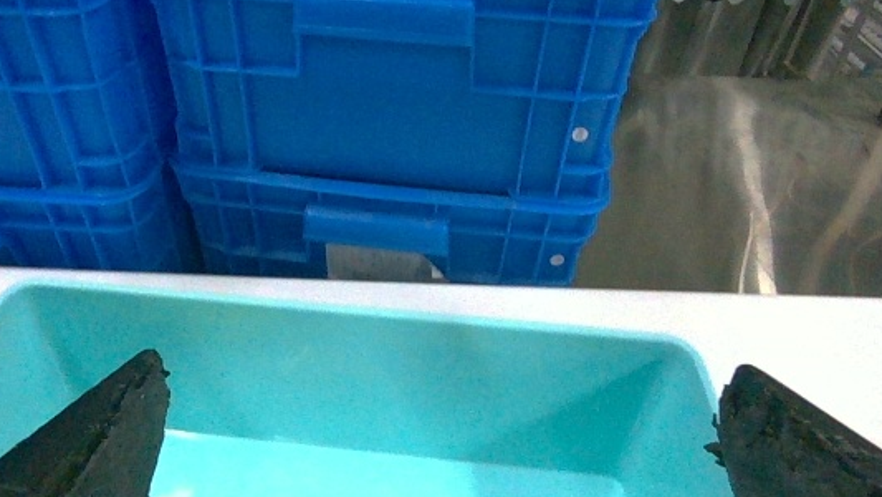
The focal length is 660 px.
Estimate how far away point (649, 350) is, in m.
0.288
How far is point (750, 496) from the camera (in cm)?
9.2
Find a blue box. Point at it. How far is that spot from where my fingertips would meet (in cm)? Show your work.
Where the fingertips would meet: at (441, 375), depth ≈ 10.1 cm
Blue box: at (469, 75), depth ≈ 40.6 cm
Forward = object depth - fingertip depth = 40.6 - 10.1 = 30.5 cm
Right of the fingertips ≈ 4.4 cm
Down from the fingertips ≈ -11.5 cm
Distance = sqrt(forward^2 + right^2 + down^2) = sqrt(30.5^2 + 4.4^2 + (-11.5)^2) = 32.9 cm
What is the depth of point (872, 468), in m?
0.076
